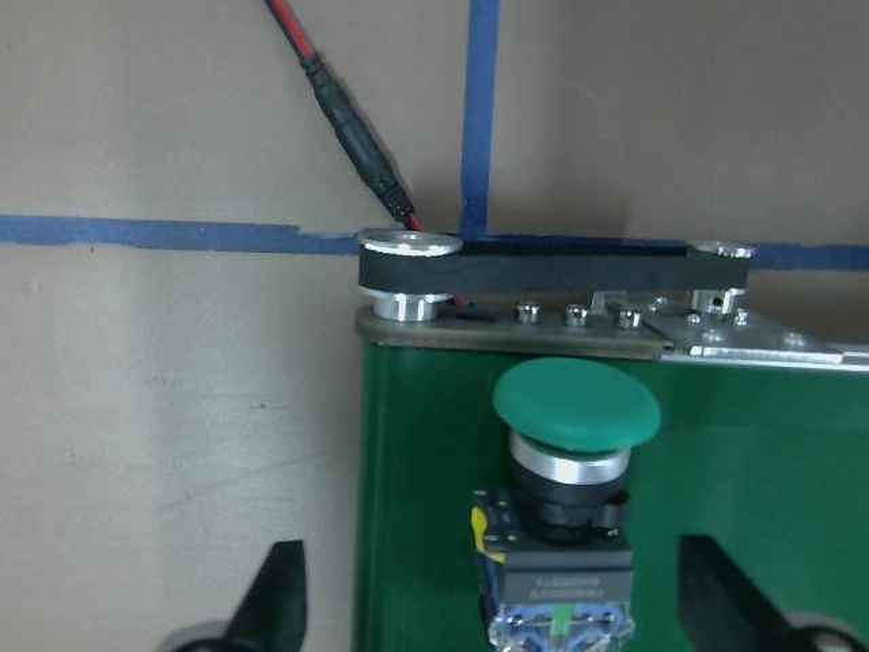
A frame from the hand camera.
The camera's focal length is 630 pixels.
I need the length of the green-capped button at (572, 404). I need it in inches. ~1.6 inches
